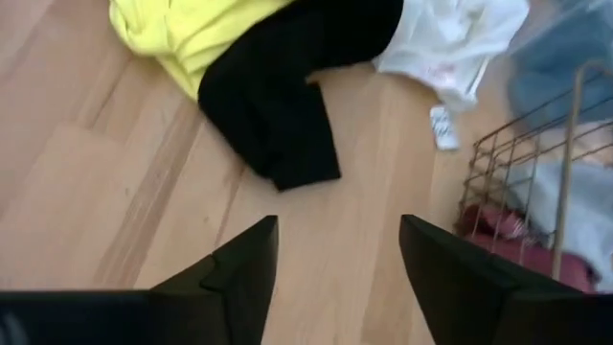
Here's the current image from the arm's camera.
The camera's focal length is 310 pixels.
Is the maroon cloth near 537,262 positioned to the left or right of the gripper in this frame? Answer in a sentence.
The maroon cloth near 537,262 is positioned to the gripper's right.
Is the black cloth near 261,103 positioned to the left or right of the gripper in this frame? Answer in a sentence.
The black cloth near 261,103 is positioned to the gripper's left.
Is the grey cloth near 588,231 positioned to the left or right of the gripper in this frame? Answer in a sentence.
The grey cloth near 588,231 is positioned to the gripper's right.
Is the yellow cloth near 182,32 positioned to the left or right of the gripper in this frame? Answer in a sentence.
The yellow cloth near 182,32 is positioned to the gripper's left.
Is the white tag near 442,121 positioned to the left or right of the gripper in this frame? Answer in a sentence.
The white tag near 442,121 is positioned to the gripper's right.
Along the approach direction, how far is the grey cloth near 588,231 past the fingertips, in millimetres? Answer in a sentence.
The fingertips would come level with the grey cloth near 588,231 after a forward move of 123 mm.
